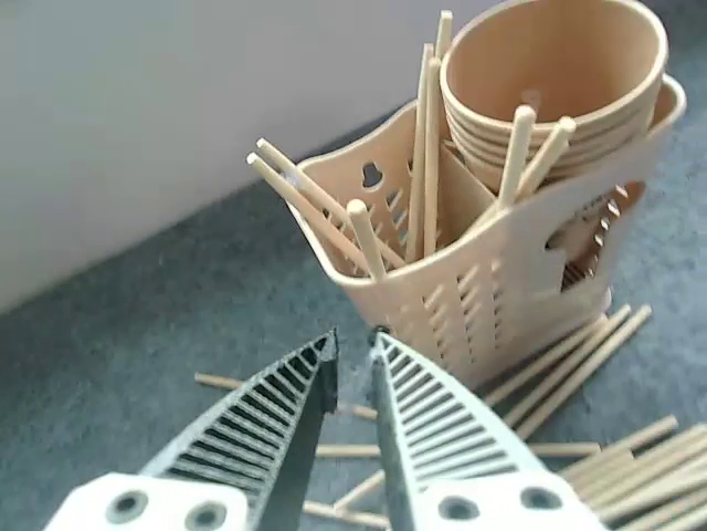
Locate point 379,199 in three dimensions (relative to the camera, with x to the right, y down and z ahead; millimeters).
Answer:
(13, -32, 244)

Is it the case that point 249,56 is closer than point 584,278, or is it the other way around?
point 584,278

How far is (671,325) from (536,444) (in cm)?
10.5

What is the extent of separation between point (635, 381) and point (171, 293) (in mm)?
334

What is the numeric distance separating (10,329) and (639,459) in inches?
19.07

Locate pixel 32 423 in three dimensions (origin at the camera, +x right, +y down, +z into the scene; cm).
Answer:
(-24.1, 11.9, 37.5)

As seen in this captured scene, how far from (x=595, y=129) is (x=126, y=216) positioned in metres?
0.41

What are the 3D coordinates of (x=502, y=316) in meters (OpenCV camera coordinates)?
(0.072, 0.025, 0.242)

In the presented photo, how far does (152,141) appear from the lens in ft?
1.34

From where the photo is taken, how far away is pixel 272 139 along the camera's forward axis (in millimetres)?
448

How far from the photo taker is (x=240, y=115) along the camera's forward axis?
1.379 feet

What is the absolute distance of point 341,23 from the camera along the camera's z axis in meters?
0.40

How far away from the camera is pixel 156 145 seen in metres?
0.41

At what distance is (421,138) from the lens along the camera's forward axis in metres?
0.22

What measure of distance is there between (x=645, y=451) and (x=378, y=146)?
0.676ft

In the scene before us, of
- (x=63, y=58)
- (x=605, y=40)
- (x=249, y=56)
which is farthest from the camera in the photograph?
(x=249, y=56)

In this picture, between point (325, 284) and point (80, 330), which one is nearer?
point (325, 284)

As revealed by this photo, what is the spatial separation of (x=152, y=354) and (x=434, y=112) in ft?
0.94

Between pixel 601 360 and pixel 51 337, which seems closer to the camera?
pixel 601 360

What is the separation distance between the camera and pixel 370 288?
0.18 metres

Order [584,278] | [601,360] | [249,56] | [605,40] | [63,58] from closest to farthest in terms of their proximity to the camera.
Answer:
[605,40], [584,278], [601,360], [63,58], [249,56]

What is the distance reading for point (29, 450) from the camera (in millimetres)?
362

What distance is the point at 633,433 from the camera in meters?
0.26
